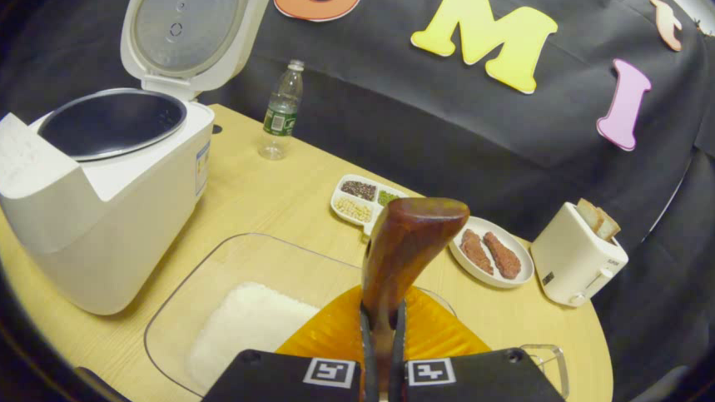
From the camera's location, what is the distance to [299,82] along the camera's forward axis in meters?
0.45

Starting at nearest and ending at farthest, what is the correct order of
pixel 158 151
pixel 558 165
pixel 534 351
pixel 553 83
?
1. pixel 158 151
2. pixel 534 351
3. pixel 553 83
4. pixel 558 165

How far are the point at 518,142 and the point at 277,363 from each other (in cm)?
72.6

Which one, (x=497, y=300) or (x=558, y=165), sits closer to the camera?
(x=497, y=300)

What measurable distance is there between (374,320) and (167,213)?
0.762ft

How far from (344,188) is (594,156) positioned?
28.32 inches

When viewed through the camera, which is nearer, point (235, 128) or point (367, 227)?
point (367, 227)

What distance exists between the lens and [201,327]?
0.666 ft

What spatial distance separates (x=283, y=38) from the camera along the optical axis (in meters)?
0.60

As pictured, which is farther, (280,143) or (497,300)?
(280,143)

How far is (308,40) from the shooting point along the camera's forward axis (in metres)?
0.59

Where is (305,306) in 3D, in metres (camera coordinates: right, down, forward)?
(-0.057, 0.129, 0.264)

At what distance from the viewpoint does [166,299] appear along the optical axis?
21.1 cm

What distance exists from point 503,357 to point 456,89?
2.201 ft

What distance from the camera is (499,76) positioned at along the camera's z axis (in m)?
0.55

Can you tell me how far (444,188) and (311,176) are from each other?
0.36 m

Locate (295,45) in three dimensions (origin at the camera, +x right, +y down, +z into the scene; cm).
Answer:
(-17.9, -47.5, 60.4)

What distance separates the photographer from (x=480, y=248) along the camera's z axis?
474mm

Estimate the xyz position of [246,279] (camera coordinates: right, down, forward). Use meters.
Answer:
(-0.128, 0.104, 0.280)

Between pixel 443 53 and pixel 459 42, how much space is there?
2.37 inches

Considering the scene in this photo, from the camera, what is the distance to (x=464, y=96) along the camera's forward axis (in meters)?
0.59

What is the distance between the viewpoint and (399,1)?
20.03 inches

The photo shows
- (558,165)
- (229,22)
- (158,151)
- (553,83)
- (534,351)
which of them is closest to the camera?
(158,151)
